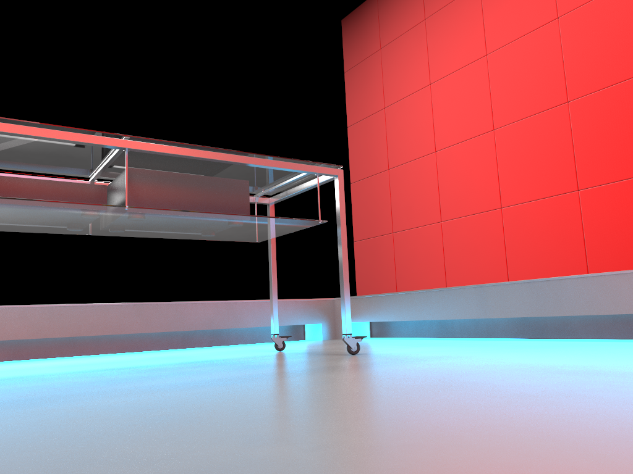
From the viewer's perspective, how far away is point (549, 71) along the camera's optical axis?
3126 millimetres

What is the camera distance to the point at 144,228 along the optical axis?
1.93 metres

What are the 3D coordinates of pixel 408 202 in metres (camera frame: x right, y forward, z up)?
(0.68, 4.05, 0.26)

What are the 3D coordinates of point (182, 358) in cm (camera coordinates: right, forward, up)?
(-54, 220, -49)

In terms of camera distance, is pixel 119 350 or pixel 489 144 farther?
pixel 489 144

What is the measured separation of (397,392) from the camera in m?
0.96

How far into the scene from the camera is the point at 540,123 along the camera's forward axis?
3.16 meters

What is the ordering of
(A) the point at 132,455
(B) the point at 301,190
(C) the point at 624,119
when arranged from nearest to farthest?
(A) the point at 132,455
(B) the point at 301,190
(C) the point at 624,119

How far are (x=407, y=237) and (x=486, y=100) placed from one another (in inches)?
43.8

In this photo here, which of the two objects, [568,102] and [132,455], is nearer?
[132,455]

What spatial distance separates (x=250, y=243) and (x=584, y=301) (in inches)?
98.2

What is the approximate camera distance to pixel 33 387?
1.33 meters

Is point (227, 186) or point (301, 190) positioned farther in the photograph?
point (301, 190)

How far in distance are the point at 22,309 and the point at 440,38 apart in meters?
3.11

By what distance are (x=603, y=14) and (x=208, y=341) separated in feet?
9.10

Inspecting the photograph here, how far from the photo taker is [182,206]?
71.9 inches

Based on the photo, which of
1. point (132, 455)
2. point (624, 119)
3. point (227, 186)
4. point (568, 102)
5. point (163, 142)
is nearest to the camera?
point (132, 455)

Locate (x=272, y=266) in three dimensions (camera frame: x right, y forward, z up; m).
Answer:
(-0.19, 2.40, -0.13)

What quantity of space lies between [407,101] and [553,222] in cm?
155

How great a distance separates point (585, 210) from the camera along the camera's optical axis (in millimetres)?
2907

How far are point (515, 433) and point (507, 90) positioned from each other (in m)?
3.13

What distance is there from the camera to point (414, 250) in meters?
3.97

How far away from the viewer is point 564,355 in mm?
1529
